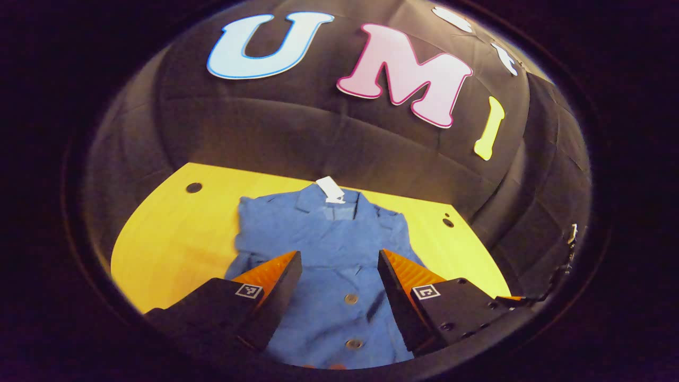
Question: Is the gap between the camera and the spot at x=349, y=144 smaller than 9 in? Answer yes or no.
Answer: no

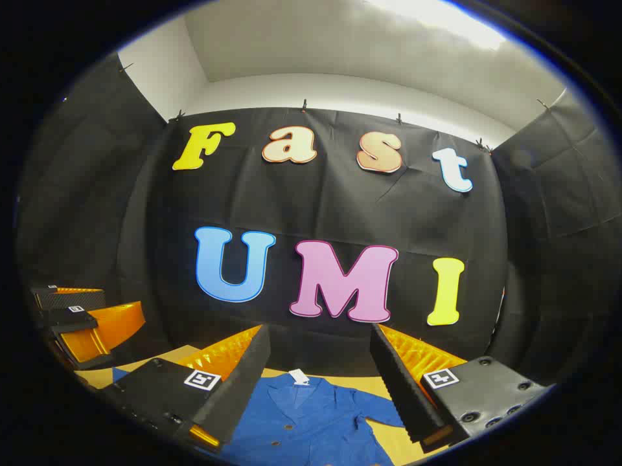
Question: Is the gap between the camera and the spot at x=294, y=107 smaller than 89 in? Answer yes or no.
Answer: yes

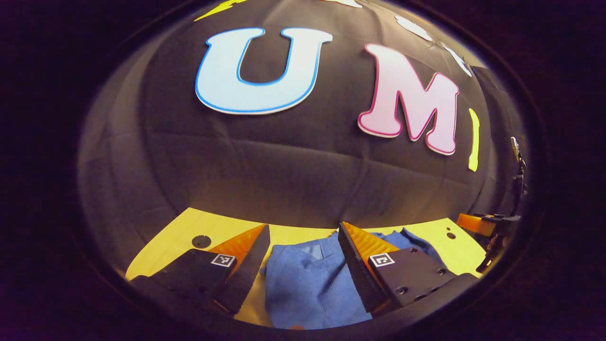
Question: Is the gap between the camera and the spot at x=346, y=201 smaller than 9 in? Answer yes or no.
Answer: no

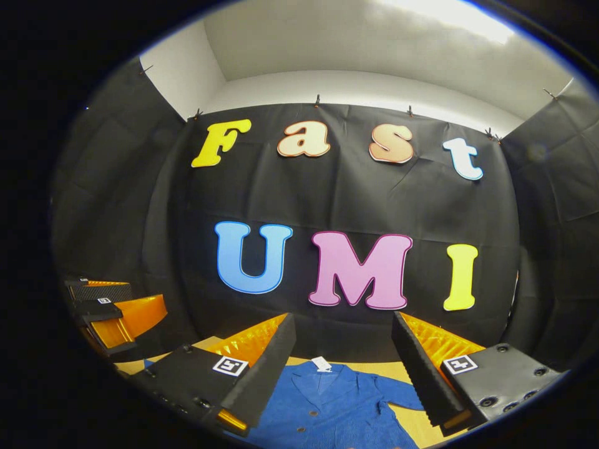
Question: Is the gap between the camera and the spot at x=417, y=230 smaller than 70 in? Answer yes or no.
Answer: yes

